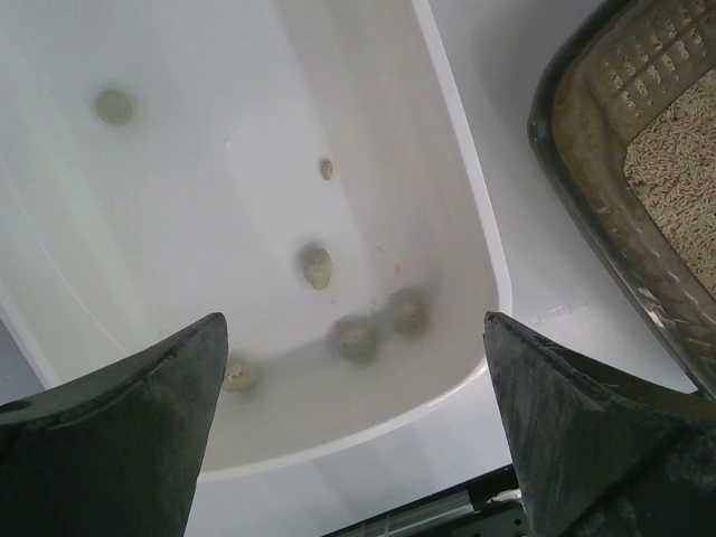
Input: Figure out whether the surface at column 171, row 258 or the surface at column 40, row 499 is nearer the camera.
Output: For the surface at column 40, row 499 versus the surface at column 171, row 258, closer to the camera is the surface at column 40, row 499.
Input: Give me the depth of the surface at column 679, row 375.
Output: From the viewpoint of this photo, the surface at column 679, row 375 is 37.0 cm away.
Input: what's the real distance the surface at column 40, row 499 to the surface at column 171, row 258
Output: The actual distance between the surface at column 40, row 499 and the surface at column 171, row 258 is close to 33.4 cm.
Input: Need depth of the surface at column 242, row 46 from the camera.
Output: The distance from the camera to the surface at column 242, row 46 is 33.8 cm.
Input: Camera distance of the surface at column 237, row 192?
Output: The camera is separated from the surface at column 237, row 192 by 36.0 cm.
